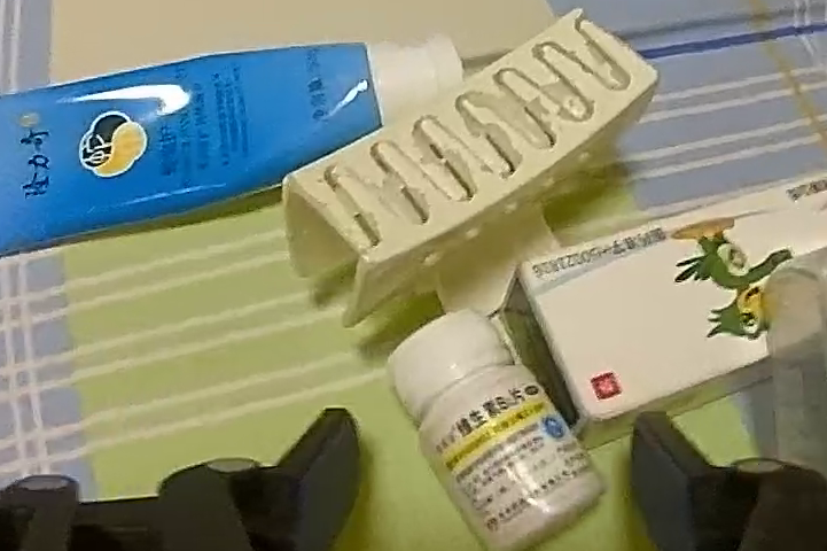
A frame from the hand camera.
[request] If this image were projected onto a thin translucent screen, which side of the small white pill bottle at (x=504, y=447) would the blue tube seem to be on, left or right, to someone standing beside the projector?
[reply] left
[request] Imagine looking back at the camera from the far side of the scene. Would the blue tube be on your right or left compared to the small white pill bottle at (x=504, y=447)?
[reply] right
